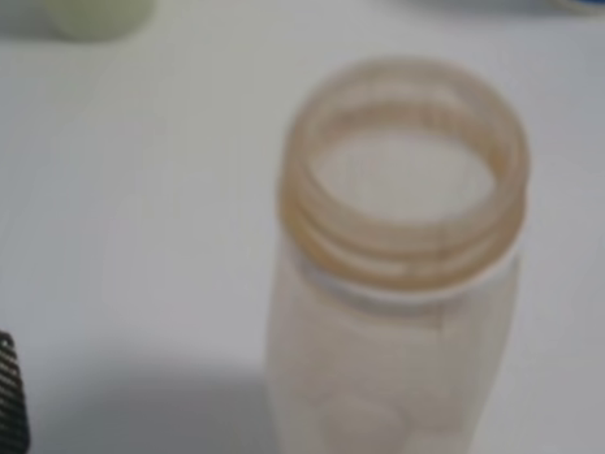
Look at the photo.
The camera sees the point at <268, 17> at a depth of 0.325 meters.
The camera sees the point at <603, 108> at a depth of 0.291 meters.
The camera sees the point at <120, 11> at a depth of 0.315 meters.
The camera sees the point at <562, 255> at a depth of 0.245 meters.
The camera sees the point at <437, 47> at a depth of 0.312 meters.
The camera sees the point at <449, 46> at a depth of 0.312 meters.
